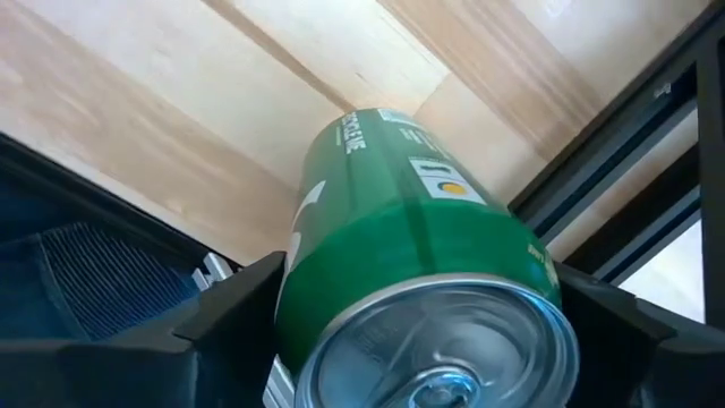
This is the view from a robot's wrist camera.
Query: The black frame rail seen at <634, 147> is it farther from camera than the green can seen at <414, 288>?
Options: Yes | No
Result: Yes
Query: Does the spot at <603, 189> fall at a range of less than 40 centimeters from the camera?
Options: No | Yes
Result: Yes
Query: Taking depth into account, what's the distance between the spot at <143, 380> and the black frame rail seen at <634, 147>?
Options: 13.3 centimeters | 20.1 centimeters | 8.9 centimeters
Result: 20.1 centimeters
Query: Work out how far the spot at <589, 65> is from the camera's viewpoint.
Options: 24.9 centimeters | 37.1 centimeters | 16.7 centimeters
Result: 16.7 centimeters
